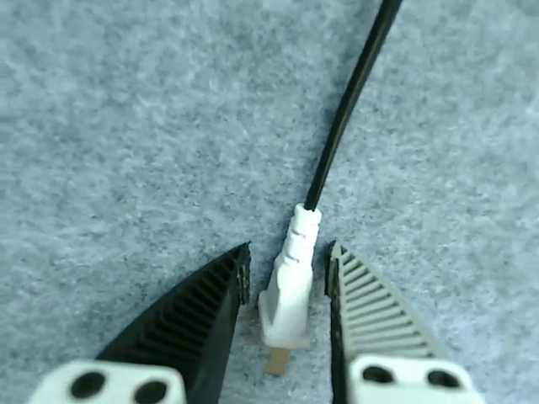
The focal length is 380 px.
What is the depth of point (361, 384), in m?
0.07
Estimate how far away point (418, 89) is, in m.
0.10
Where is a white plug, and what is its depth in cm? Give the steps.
Pixel: (283, 303)
Edges: (281, 348), (294, 207)
Span in the image = √((294 − 281)² + (348 − 207)²) = 142 px
True span ≈ 4.5 cm
Depth = focal length × true span / span in the image = 380 × 4.5 / 142 = 12.0 cm
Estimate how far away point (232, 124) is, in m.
0.10
